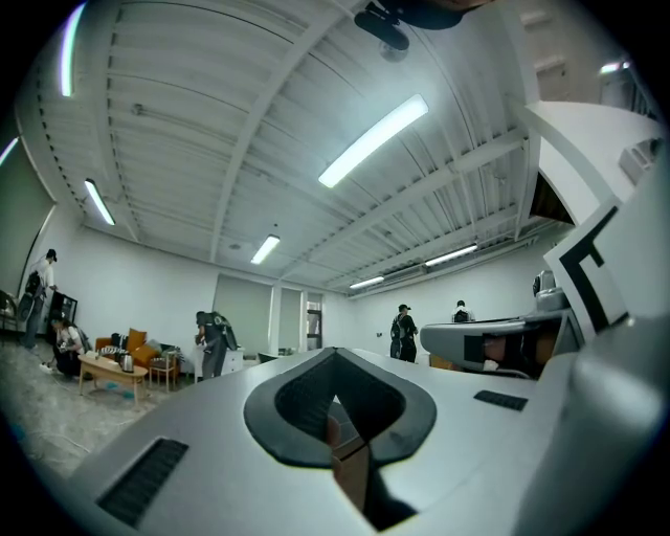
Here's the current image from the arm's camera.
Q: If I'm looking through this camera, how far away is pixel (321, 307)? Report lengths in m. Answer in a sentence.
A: From where the picture was taken, pixel (321, 307) is about 5.48 meters away.
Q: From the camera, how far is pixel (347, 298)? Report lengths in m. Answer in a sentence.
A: Relative to the camera, pixel (347, 298) sits at a depth of 6.23 meters.
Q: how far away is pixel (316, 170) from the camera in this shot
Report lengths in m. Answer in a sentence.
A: Pixel (316, 170) sits 1.65 meters from the camera.
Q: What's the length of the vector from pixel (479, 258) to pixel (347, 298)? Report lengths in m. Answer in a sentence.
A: As the crow flies, pixel (479, 258) to pixel (347, 298) is 4.67 meters.
